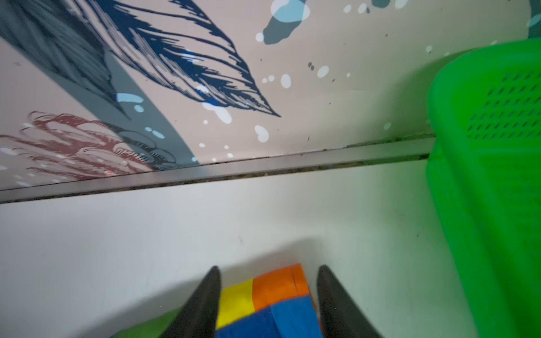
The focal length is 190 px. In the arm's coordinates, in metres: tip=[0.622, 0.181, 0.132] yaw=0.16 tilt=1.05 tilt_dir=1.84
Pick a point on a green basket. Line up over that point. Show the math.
Green basket: at (479, 128)
Going straight down, the gripper lands at: (285, 283)
Error right in the image ≈ 0.202 m
Error up in the image ≈ 0.121 m
Image right, in the arm's axes = (cos(yaw), sin(yaw)) = (cos(0.16), sin(0.16)) = (0.987, 0.159)
Image up, in the arm's axes = (-sin(yaw), cos(yaw)) = (-0.159, 0.987)
Move = error right × image right + error up × image up = 0.202 × (0.987, 0.159) + 0.121 × (-0.159, 0.987) = (0.180, 0.152) m
Goal = tip + move = (0.622, 0.181) + (0.180, 0.152) = (0.802, 0.333) m
Length of the move = √(0.180² + 0.152²) = 0.236 m
Lined up to begin with (within 0.02 m)? 0.236 ≥ 0.02, so no
